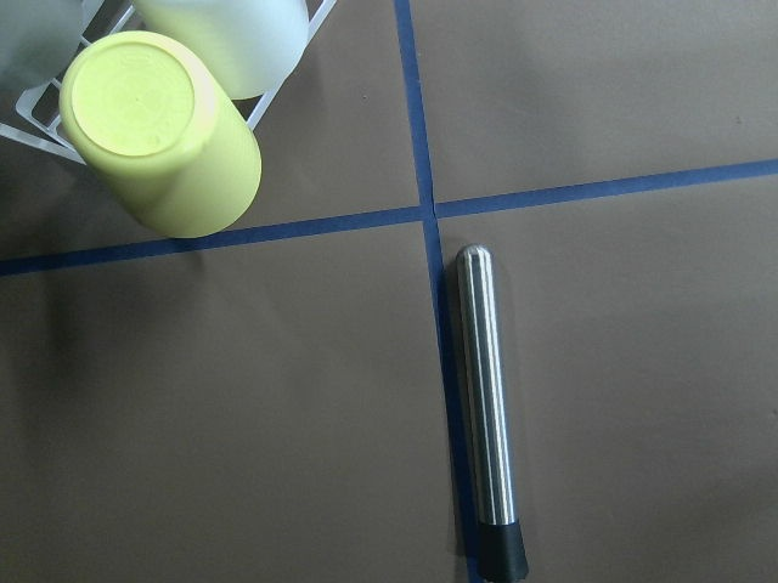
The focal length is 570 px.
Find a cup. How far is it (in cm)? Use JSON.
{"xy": [150, 120], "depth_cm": 20.9}
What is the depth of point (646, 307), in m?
0.363
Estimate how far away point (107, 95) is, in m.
0.207
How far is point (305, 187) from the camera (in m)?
0.363
